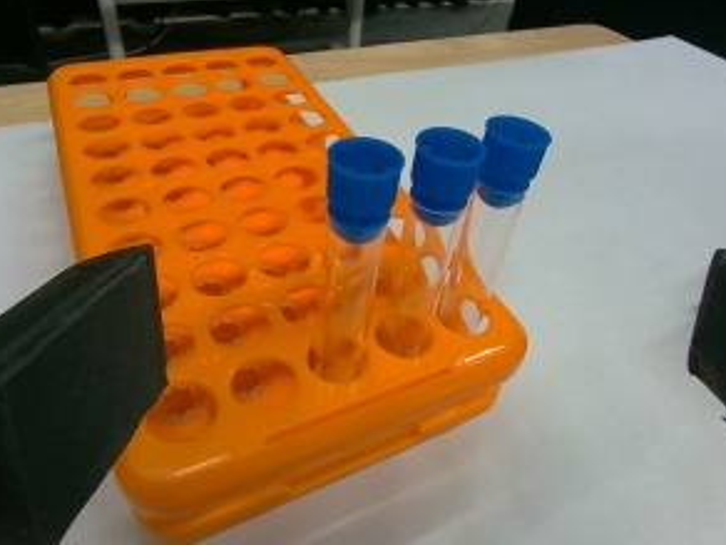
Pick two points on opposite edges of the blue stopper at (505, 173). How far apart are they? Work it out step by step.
Actual span ≈ 2.2 cm
Endpoints: (494, 206), (523, 121)
Span in the image = √((523 - 494)² + (206 - 121)²) = 90 px
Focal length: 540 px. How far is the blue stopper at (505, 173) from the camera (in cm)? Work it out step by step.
Depth = focal length · actual span / span in the image = 540 · 2.2 / 90 = 13.2 cm
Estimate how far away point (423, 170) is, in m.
0.123
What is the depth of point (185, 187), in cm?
21.3
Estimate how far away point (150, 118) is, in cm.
25.5
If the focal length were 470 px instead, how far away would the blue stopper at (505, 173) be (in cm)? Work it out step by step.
Depth = focal length · actual span / span in the image = 470 · 2.2 / 90 = 11.5 cm
